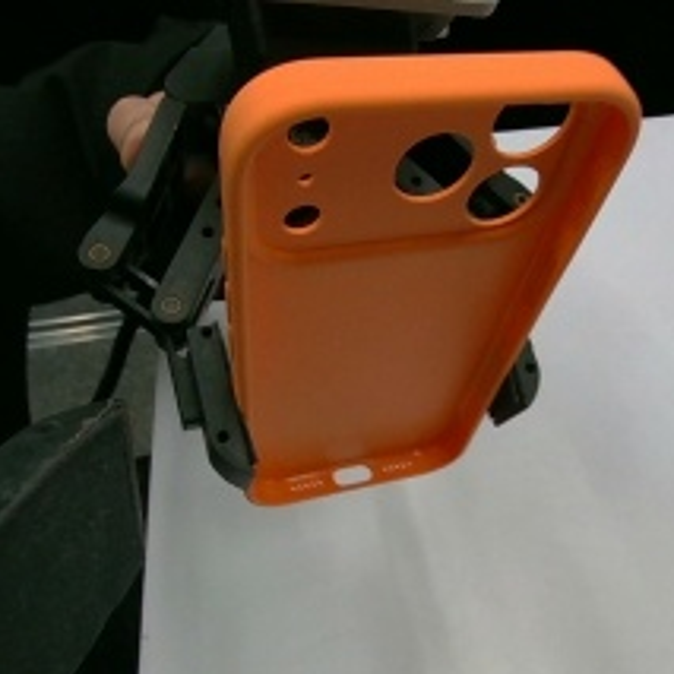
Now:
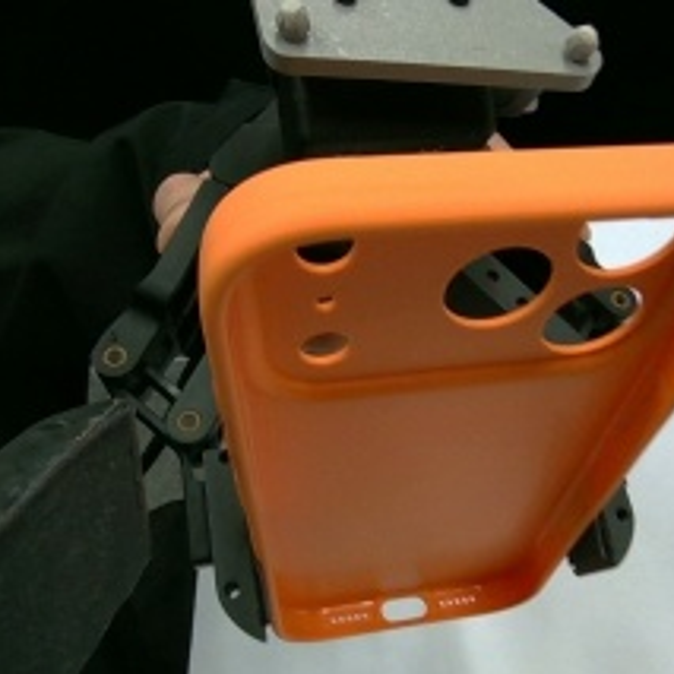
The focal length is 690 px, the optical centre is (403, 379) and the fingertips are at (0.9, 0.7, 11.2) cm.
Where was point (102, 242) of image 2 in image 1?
[36, 178]
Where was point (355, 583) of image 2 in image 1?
[314, 452]
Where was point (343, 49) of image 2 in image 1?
out of view
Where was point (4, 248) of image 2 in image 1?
out of view
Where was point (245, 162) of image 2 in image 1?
[199, 81]
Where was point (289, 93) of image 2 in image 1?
[246, 17]
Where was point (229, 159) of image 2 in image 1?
[183, 79]
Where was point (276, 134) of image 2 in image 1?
[227, 55]
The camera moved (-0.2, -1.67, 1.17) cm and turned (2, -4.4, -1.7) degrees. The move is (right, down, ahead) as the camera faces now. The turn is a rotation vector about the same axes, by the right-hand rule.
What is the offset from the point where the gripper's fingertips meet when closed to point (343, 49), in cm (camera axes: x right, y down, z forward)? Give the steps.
Match in image 1: out of view, so can't triangulate
Depth ≈ 12.0 cm
Right of the camera = (x - centre x) * depth / focal length = (343 - 403) * 12.0 / 690 = -1.0 cm
Down from the camera = (y - centre y) * depth / focal length = (49 - 379) * 12.0 / 690 = -5.7 cm
Offset = (right, down, depth) - fingertips = (-1.0, -5.7, 12.0) - (0.9, 0.7, 11.2) = (-1.9, -6.4, 0.8) cm
If I closed now, would that point be between the fingertips? no
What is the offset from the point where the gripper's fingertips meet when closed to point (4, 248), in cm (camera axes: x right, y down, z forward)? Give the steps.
Match in image 1: out of view, so can't triangulate
Depth ≈ 29.0 cm
Right of the camera = (x - centre x) * depth / focal length = (4 - 403) * 29.0 / 690 = -16.8 cm
Down from the camera = (y - centre y) * depth / focal length = (248 - 379) * 29.0 / 690 = -5.5 cm
Offset = (right, down, depth) - fingertips = (-16.8, -5.5, 29.0) - (0.9, 0.7, 11.2) = (-17.7, -6.2, 17.8) cm
If I closed now, would that point be between the fingertips? no
